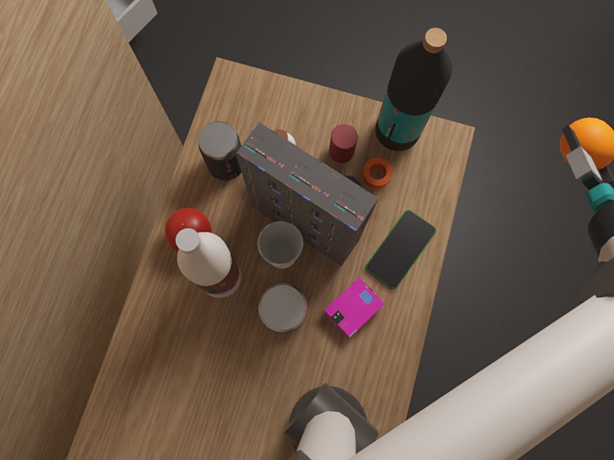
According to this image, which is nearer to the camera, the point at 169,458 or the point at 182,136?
the point at 169,458

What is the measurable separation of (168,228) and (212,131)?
0.602 ft

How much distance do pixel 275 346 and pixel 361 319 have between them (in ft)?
0.521

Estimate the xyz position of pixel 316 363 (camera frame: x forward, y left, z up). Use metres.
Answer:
(0.963, -0.017, -0.233)

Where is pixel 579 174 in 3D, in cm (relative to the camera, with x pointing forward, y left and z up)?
(64.8, -32.1, 6.5)

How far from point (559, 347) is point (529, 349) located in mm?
26

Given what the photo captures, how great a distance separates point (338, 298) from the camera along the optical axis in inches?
37.89

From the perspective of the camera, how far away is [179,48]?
1.969m

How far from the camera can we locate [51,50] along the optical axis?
91.9 cm

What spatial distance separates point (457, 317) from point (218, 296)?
1.022 metres

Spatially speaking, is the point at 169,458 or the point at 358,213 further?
the point at 169,458

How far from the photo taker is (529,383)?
1.557 ft

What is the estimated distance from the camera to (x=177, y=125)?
1.898 metres

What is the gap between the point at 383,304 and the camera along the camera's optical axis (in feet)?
3.153

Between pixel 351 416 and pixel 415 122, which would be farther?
pixel 415 122

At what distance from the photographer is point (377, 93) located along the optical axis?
1937 millimetres

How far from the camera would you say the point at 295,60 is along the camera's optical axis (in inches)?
77.33
